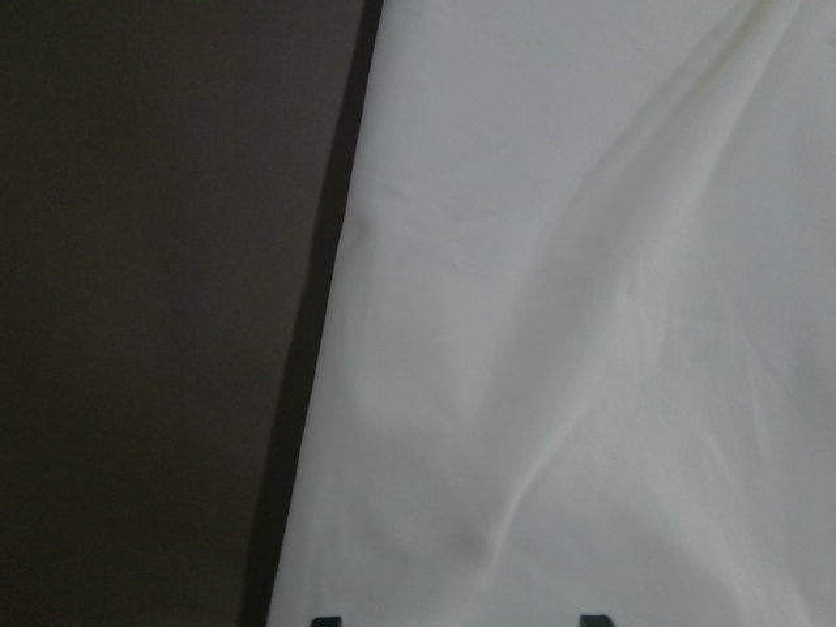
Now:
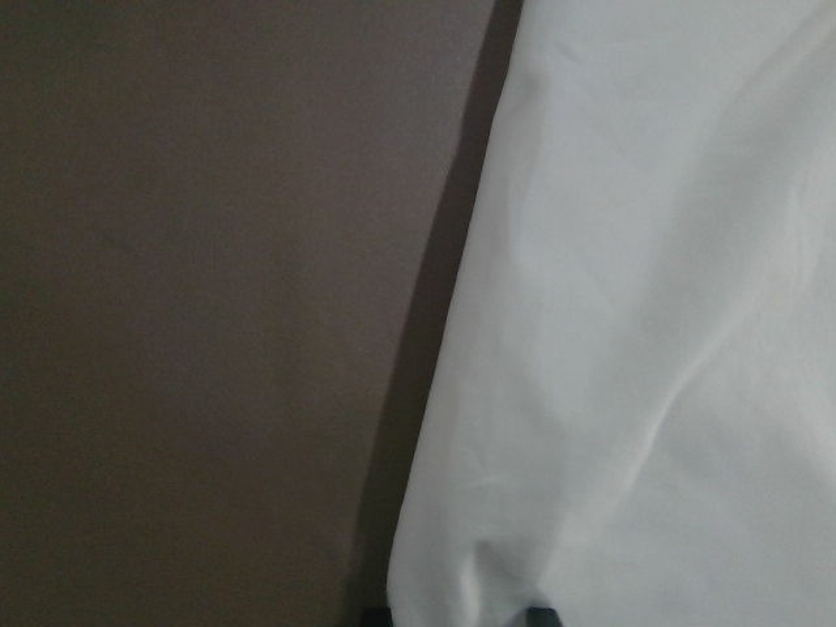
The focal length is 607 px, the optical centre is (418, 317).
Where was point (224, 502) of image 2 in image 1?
out of view
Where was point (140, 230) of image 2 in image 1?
out of view
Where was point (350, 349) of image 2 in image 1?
[193, 522]
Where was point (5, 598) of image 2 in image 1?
out of view
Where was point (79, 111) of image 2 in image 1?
out of view
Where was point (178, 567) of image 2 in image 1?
out of view
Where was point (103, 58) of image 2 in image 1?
out of view
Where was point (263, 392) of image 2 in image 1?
[108, 581]
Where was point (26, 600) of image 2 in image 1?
out of view
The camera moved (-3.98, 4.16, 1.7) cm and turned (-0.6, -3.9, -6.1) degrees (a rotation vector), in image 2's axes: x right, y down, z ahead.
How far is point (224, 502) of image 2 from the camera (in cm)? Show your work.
Same point in image 1: out of view, so can't triangulate
Estimated depth ≈ 14.5 cm
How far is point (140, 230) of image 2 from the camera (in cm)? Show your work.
Same point in image 1: out of view, so can't triangulate
Estimated depth ≈ 14.4 cm
